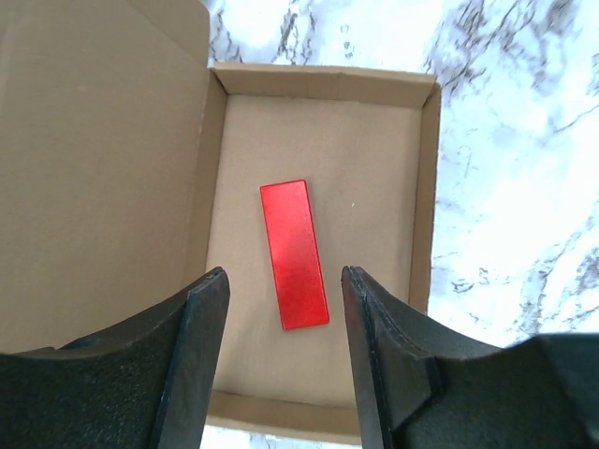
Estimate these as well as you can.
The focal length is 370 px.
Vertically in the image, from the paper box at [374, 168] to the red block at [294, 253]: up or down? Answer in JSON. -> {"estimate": "down"}
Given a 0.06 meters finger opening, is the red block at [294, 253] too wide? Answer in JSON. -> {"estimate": false}
